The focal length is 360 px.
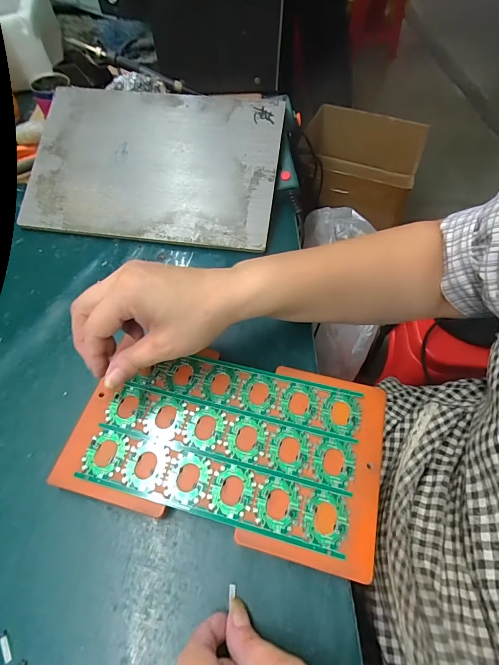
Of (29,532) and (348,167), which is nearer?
(29,532)

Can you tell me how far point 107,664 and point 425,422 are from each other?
32.4cm

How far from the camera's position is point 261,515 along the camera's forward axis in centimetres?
25.1

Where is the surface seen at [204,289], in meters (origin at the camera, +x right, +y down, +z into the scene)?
(-0.032, -0.030, 0.248)

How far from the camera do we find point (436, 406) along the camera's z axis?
368 mm

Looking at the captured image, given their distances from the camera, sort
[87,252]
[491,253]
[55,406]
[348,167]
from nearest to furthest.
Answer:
[491,253] → [55,406] → [87,252] → [348,167]

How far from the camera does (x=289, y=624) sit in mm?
231

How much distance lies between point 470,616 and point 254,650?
154 millimetres

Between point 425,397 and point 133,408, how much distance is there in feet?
1.09

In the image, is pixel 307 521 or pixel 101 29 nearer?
pixel 307 521

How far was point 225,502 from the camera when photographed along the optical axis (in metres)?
0.26

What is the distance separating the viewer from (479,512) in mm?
229

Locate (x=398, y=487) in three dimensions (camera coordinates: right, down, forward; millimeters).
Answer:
(138, 143, 329)

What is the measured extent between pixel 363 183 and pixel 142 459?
991 millimetres

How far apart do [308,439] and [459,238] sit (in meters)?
0.21

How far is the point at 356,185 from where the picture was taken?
101.4 cm

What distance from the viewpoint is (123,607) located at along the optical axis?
0.786ft

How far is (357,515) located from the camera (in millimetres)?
251

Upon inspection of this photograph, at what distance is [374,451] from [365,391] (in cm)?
4.9

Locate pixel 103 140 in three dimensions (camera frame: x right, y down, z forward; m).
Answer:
(-0.185, -0.244, 0.451)

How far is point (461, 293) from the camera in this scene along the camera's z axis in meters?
0.31

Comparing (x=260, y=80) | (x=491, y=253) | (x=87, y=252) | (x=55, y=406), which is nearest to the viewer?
(x=491, y=253)
